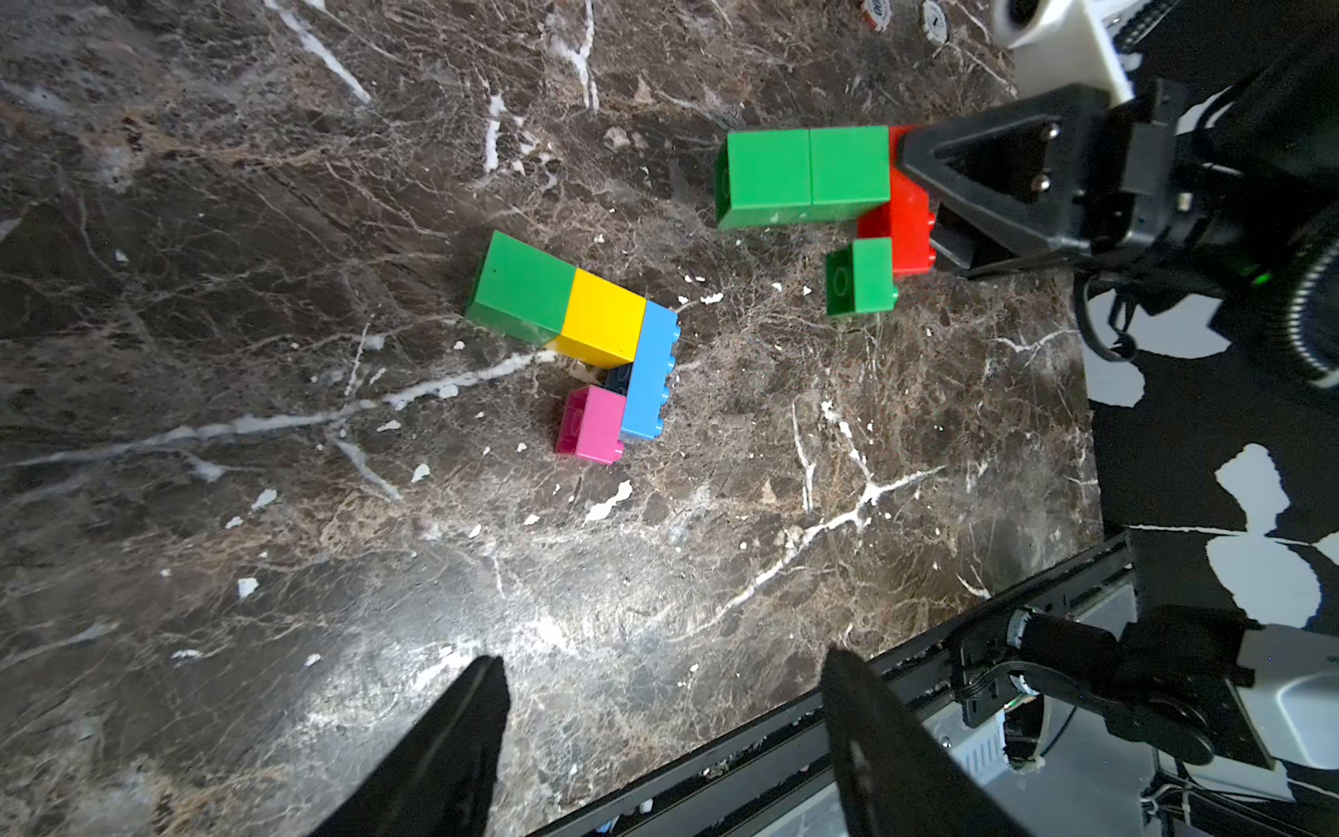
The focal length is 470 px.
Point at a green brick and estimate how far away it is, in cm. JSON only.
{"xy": [523, 289], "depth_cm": 20.6}
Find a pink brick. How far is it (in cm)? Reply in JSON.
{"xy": [593, 416], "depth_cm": 21.8}
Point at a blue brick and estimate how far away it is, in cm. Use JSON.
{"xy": [648, 393], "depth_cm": 23.3}
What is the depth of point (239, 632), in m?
0.176
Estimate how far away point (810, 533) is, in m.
0.324
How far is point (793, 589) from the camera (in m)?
0.312
